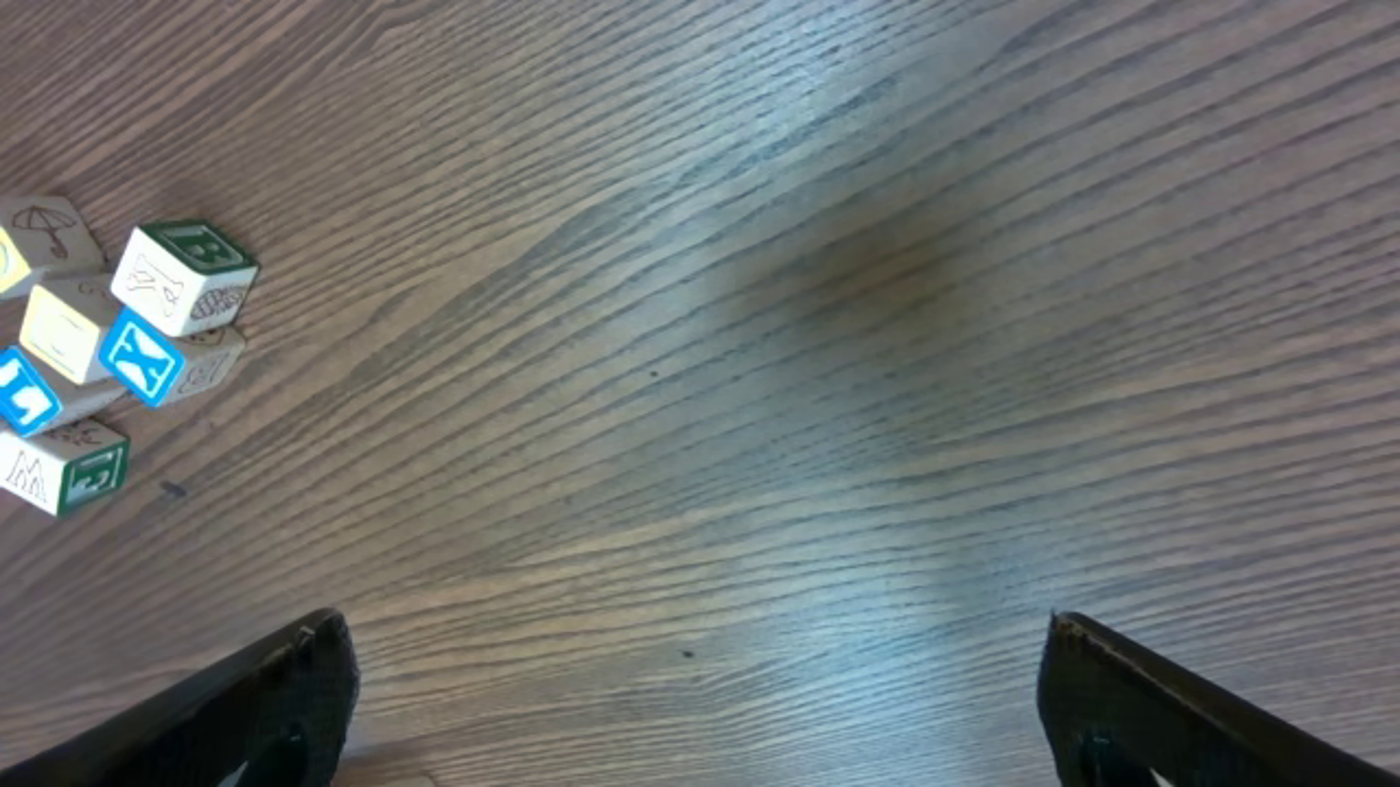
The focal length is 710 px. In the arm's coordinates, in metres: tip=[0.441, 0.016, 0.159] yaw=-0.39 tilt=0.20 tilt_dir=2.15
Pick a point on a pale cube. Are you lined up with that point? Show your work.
Pale cube: at (187, 272)
Spot straight below the gripper: (775, 347)
Error right in the picture ≈ -0.208 m
Error up in the picture ≈ 0.026 m
Picture right, in the arm's axes = (cos(yaw), sin(yaw)) = (cos(-0.39), sin(-0.39)) = (0.925, -0.380)
Picture up, in the arm's axes = (-sin(yaw), cos(yaw)) = (0.380, 0.925)
Move = error right · picture right + error up · picture up = -0.208 · (0.925, -0.380) + 0.026 · (0.380, 0.925) = (-0.183, 0.103) m
Target = tip + move = (0.441, 0.016) + (-0.183, 0.103) = (0.258, 0.119) m
Length of the move = √((-0.183)² + 0.103²) = 0.210 m
Lined up (within 0.02 m)? 0.210 ≥ 0.02, so no
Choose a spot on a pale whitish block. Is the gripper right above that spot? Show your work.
Pale whitish block: at (71, 315)
Spot straight below the gripper: (775, 347)
Error right in the picture ≈ -0.265 m
Error up in the picture ≈ 0.007 m
Picture right, in the arm's axes = (cos(yaw), sin(yaw)) = (cos(-0.39), sin(-0.39)) = (0.925, -0.380)
Picture up, in the arm's axes = (-sin(yaw), cos(yaw)) = (0.380, 0.925)
Move = error right · picture right + error up · picture up = -0.265 · (0.925, -0.380) + 0.007 · (0.380, 0.925) = (-0.242, 0.107) m
Target = tip + move = (0.441, 0.016) + (-0.242, 0.107) = (0.199, 0.123) m
Length of the move = √((-0.242)² + 0.107²) = 0.265 m
Lined up (within 0.02 m)? 0.265 ≥ 0.02, so no
